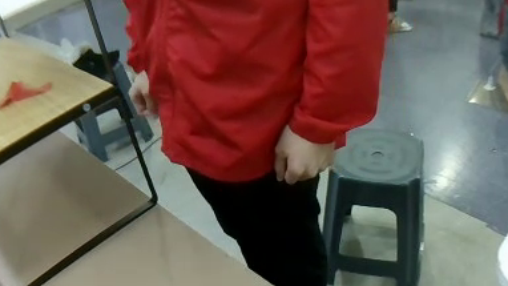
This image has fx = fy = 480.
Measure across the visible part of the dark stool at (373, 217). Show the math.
True size ≈ 43.6 cm
Edge pixels: (372, 274), (375, 129)
Apparent size = √((375 − 372)² + (274 − 129)²) = 145 px
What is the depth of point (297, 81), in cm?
59.9
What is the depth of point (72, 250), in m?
0.531
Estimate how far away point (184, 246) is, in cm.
51.3
